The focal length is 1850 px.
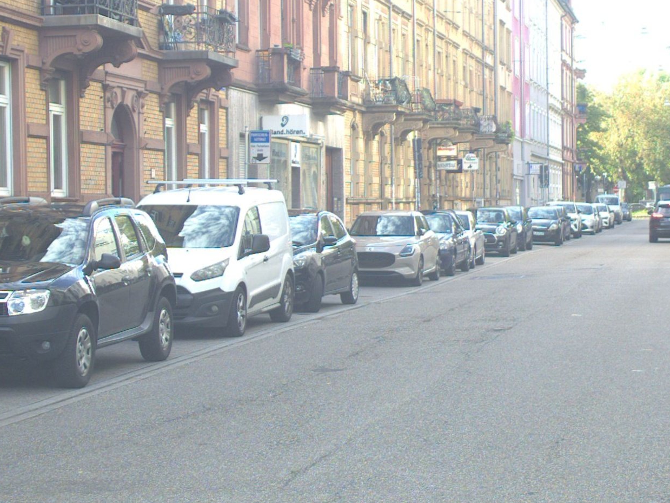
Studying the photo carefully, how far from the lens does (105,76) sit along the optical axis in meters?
31.0

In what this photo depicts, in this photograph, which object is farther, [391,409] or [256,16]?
[256,16]

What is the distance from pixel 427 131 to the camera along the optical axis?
63.9 m

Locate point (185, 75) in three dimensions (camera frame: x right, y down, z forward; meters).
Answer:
(-2.89, -3.36, 35.63)

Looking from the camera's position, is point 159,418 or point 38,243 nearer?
point 159,418

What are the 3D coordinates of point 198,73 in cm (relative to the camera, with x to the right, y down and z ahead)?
(-262, -340, 3558)

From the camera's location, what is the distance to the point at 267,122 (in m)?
42.4

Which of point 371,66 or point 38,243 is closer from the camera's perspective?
point 38,243

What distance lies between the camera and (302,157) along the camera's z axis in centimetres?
4620

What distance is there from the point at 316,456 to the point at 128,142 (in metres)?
21.4

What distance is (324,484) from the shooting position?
10.5m

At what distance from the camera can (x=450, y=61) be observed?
235ft

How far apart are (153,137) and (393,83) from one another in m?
25.3

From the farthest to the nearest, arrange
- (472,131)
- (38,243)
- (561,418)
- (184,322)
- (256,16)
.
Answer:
(472,131), (256,16), (184,322), (38,243), (561,418)

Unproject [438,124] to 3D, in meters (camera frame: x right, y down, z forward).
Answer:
(3.55, -4.30, 63.57)

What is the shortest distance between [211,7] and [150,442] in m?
23.3

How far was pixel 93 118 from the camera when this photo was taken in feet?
101

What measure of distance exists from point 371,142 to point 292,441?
4381cm

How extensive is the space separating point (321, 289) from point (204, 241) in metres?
3.20

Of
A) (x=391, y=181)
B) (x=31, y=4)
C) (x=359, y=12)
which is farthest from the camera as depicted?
(x=391, y=181)

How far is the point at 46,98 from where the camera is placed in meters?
28.7

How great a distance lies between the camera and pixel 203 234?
2425 cm

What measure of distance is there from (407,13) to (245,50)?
2525 cm
